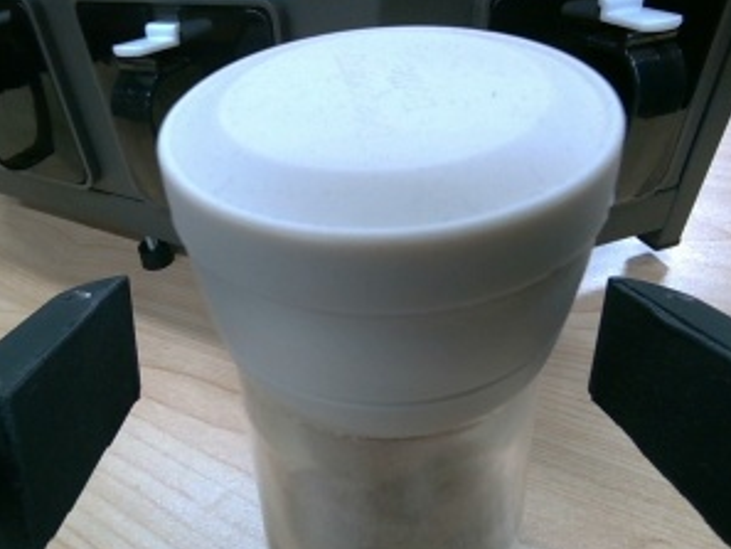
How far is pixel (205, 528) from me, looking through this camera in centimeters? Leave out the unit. 16.5
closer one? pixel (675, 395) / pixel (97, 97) pixel (675, 395)
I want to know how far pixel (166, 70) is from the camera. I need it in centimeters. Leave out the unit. 16.1
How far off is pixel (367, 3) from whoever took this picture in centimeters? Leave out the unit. 14.3
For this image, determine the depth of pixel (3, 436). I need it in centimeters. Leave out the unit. 5.7
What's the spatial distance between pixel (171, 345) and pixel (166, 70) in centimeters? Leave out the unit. 11.3
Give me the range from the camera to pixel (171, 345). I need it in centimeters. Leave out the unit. 22.1
